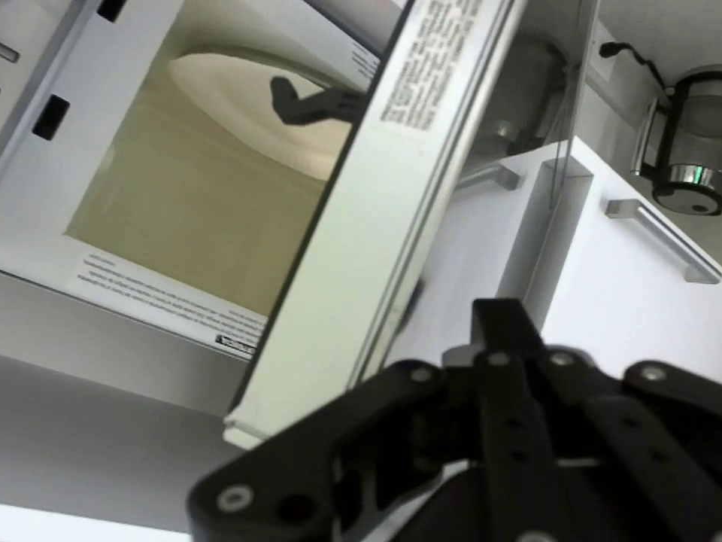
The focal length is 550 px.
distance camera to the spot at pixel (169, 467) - 48.3 centimeters
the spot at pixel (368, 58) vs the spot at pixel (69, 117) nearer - The spot at pixel (69, 117)
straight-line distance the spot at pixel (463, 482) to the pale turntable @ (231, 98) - 47.3 centimeters
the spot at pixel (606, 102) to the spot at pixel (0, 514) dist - 111.7 centimeters
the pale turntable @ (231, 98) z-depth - 50.4 centimeters
